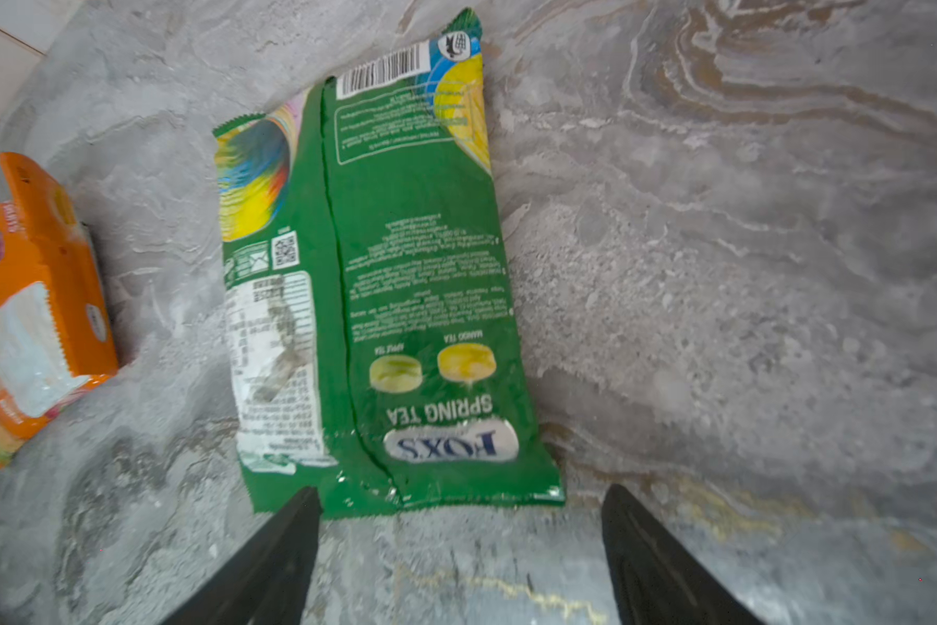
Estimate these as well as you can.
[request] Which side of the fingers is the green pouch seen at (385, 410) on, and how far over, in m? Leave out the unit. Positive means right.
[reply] -0.027
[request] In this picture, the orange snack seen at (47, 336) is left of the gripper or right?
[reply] left
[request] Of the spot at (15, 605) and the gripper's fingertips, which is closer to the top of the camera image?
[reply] the gripper's fingertips
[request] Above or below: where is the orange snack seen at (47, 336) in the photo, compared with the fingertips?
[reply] above
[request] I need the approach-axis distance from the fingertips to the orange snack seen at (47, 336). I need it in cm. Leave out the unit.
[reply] 9.8
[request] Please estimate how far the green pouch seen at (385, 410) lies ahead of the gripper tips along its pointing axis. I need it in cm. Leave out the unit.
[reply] 2.5
